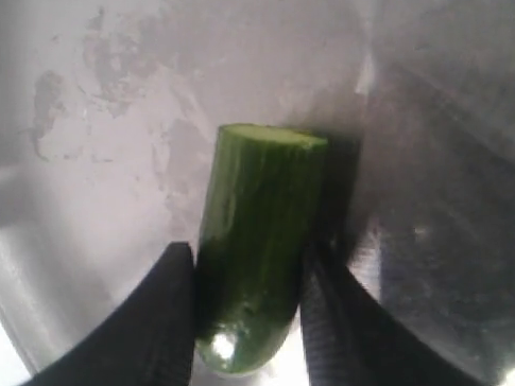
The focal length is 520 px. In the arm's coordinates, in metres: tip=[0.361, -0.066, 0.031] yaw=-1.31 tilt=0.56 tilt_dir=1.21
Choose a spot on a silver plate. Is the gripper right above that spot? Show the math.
Silver plate: pixel (96, 69)
Spot straight below the gripper: (249, 279)
Offset right in the image ≈ -0.055 m
Offset up in the image ≈ 0.051 m
Image right, in the arm's axes = (cos(yaw), sin(yaw)) = (cos(-1.31), sin(-1.31)) = (0.258, -0.966)
Image up, in the arm's axes = (-sin(yaw), cos(yaw)) = (0.966, 0.258)
Move = offset right × image right + offset up × image up = -0.055 × (0.258, -0.966) + 0.051 × (0.966, 0.258) = (0.035, 0.066) m
New position = tip + move = (0.361, -0.066) + (0.035, 0.066) = (0.396, 0.000) m
Distance to move = √(0.035² + 0.066²) = 0.075 m
Lined up (within 0.02 m)? 0.075 ≥ 0.02, so no
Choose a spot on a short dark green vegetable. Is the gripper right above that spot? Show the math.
Short dark green vegetable: pixel (259, 244)
Spot straight below the gripper: (249, 279)
Offset right in the image ≈ 0.007 m
Offset up in the image ≈ 0.012 m
Image right, in the arm's axes = (cos(yaw), sin(yaw)) = (cos(-1.31), sin(-1.31)) = (0.258, -0.966)
Image up, in the arm's axes = (-sin(yaw), cos(yaw)) = (0.966, 0.258)
Move = offset right × image right + offset up × image up = 0.007 × (0.258, -0.966) + 0.012 × (0.966, 0.258) = (0.013, -0.004) m
New position = tip + move = (0.361, -0.066) + (0.013, -0.004) = (0.374, -0.070) m
Distance to move = √(0.013² + (-0.004)²) = 0.014 m
Lined up (within 0.02 m)? 0.014 < 0.02, so yes
